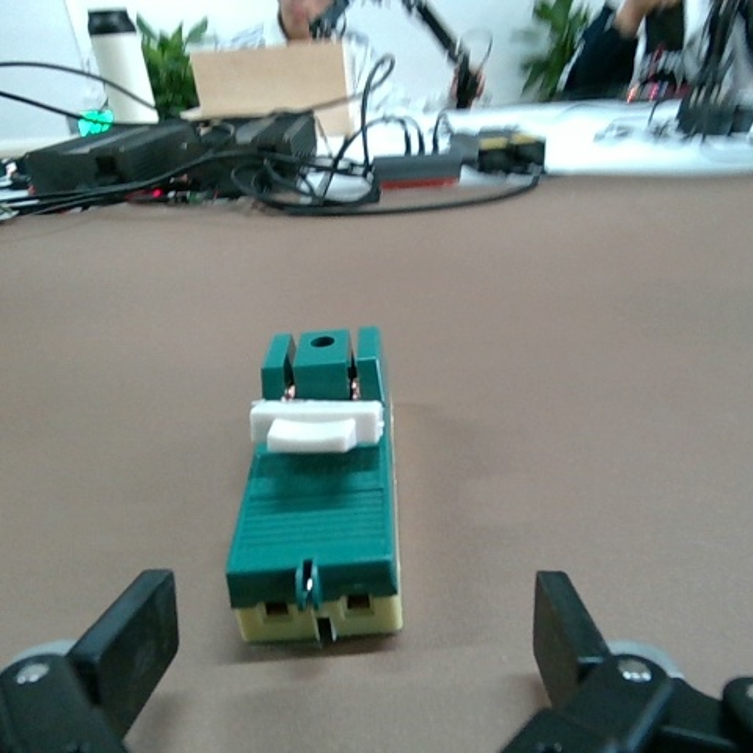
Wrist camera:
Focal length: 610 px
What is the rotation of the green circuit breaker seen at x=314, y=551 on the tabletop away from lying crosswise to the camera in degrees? Roughly 89°.
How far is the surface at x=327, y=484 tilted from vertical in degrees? Roughly 87°.
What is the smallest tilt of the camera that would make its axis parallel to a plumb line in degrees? Roughly 61°.
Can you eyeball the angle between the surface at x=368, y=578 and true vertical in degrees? Roughly 8°.
